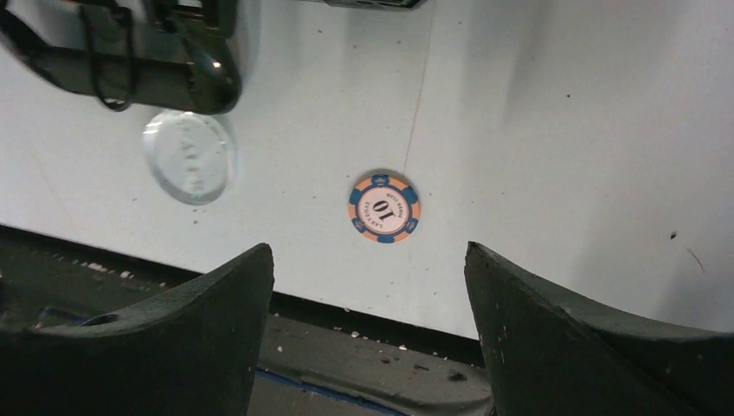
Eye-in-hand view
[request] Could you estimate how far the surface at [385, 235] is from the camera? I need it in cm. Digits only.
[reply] 21.2
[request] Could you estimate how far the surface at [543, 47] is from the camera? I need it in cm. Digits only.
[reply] 16.0
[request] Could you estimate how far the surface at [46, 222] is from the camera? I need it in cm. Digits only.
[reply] 27.8
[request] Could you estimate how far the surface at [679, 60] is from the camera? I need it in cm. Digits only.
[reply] 15.0
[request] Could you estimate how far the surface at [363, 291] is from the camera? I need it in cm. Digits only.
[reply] 23.3
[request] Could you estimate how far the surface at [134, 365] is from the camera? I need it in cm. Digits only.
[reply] 6.2
